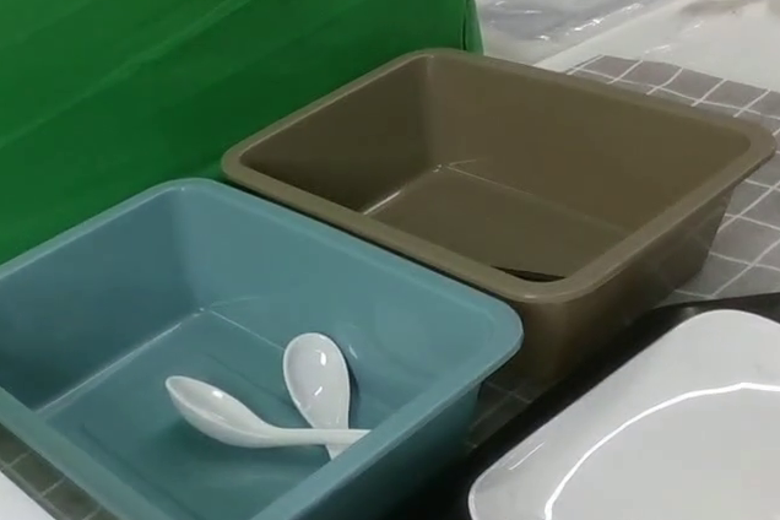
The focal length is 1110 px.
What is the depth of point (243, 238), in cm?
71.1
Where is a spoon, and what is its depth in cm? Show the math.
Position in the image: (315, 374)
Opposite edges: (285, 380), (350, 380)
Apparent span = 350 - 285 = 65 px
Real span ≈ 4.0 cm
Distance from the camera = focal length × real span / apparent span = 1110 × 4.0 / 65 = 68.3 cm
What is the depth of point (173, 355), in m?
0.729
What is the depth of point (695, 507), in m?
0.550
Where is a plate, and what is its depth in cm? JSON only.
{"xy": [746, 427], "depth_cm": 58.7}
